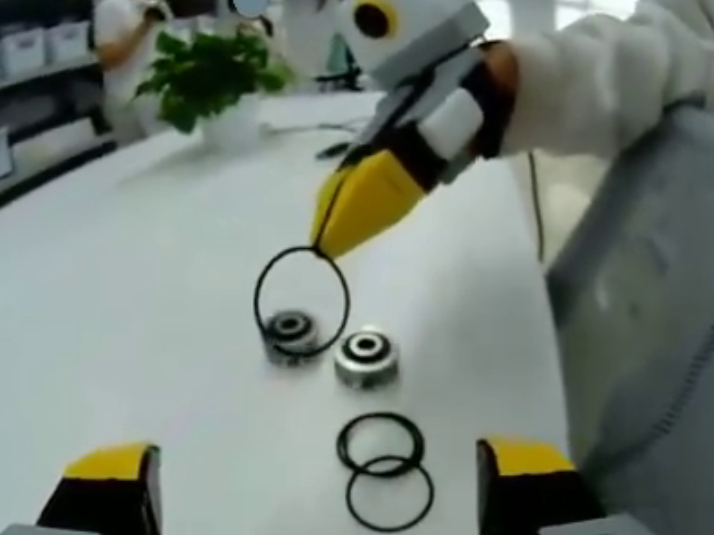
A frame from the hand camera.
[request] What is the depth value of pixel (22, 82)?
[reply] Approximately 132 centimeters.
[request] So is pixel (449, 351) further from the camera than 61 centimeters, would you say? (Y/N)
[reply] N.
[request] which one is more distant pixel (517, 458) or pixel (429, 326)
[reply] Pixel (429, 326).
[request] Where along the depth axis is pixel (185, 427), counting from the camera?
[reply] Approximately 20 centimeters.
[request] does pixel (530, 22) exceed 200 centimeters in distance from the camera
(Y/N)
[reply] Y.
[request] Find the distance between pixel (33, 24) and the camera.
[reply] Approximately 141 centimeters.
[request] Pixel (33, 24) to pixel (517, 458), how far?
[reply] Approximately 296 centimeters.
